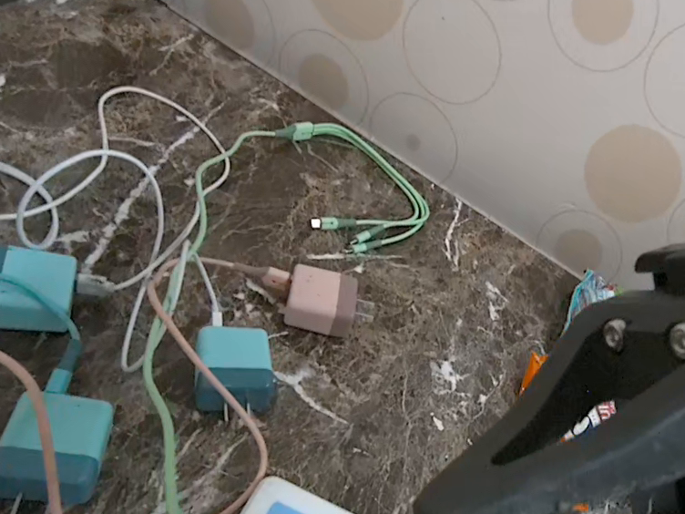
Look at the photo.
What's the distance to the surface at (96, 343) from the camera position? About 43 centimetres.
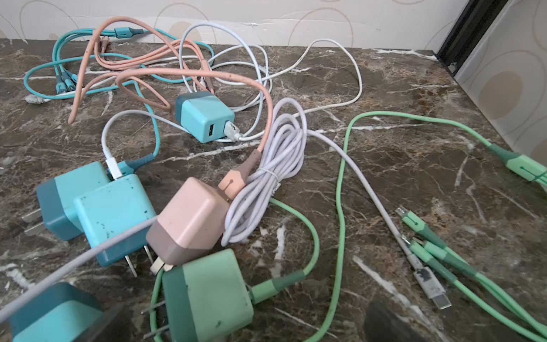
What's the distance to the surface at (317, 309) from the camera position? About 15 centimetres.
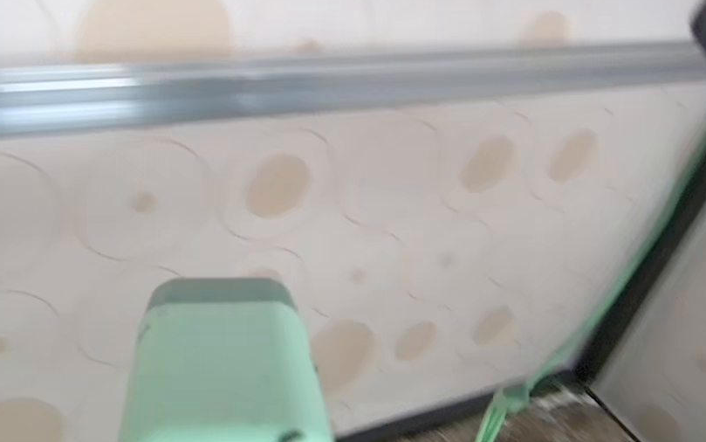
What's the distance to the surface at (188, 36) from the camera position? About 36 centimetres.
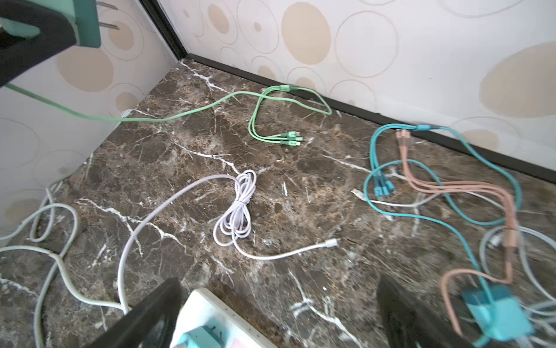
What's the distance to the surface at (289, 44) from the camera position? About 41 centimetres.
